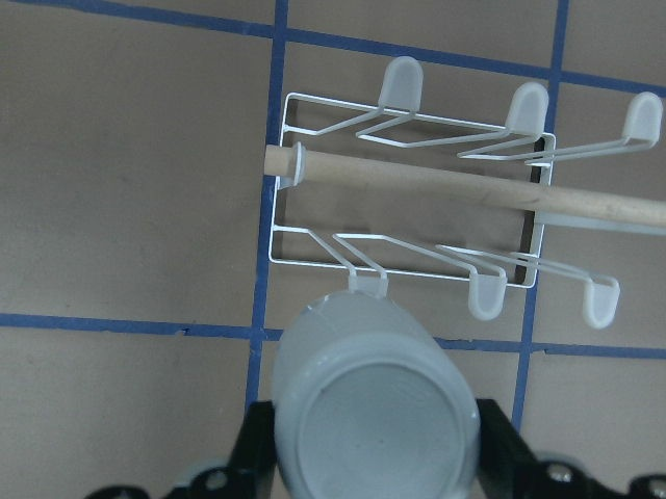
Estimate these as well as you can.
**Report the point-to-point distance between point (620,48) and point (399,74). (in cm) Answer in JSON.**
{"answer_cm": 29.8}

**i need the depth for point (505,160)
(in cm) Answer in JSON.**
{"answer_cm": 41.1}

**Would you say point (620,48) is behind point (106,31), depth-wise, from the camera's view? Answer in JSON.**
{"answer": true}

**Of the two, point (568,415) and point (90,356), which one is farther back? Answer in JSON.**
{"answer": "point (568,415)"}

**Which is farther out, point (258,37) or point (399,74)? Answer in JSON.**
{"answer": "point (258,37)"}

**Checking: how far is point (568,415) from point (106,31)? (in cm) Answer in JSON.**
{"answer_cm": 50.6}

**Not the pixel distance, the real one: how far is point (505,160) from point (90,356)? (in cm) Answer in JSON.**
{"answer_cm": 37.4}

